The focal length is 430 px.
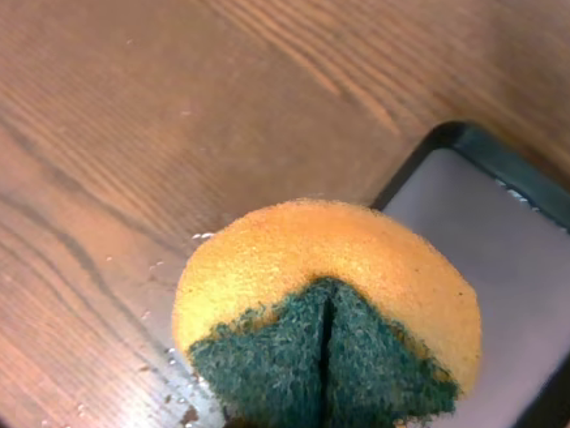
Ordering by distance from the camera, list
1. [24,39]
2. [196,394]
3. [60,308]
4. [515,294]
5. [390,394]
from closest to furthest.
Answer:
[390,394], [515,294], [196,394], [60,308], [24,39]

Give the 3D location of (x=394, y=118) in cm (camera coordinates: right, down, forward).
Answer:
(9.0, -7.8, 34.2)

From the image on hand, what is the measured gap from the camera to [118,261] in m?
0.36

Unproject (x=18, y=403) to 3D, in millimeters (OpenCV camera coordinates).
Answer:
(-218, 156, 357)

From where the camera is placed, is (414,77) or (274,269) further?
(414,77)

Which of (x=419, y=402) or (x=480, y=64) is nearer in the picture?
(x=419, y=402)

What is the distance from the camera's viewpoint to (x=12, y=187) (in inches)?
15.16

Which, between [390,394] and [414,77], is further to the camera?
[414,77]

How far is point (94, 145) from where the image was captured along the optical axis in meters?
0.38

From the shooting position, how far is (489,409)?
0.971ft

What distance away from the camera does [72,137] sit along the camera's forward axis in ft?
1.26

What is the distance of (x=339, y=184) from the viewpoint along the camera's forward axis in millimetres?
341

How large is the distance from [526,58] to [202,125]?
273 mm

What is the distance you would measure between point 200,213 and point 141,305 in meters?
0.09

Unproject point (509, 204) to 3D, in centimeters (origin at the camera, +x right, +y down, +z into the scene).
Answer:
(17.2, -0.8, 31.4)

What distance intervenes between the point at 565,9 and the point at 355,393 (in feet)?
1.30

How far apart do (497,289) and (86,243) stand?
333mm

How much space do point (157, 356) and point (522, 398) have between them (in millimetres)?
279

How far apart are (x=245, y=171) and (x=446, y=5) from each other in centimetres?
21.9

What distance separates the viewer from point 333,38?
36.0 cm

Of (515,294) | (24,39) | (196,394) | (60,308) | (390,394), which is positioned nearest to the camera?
(390,394)

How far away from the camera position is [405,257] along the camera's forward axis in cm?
7.5

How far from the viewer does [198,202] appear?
357mm
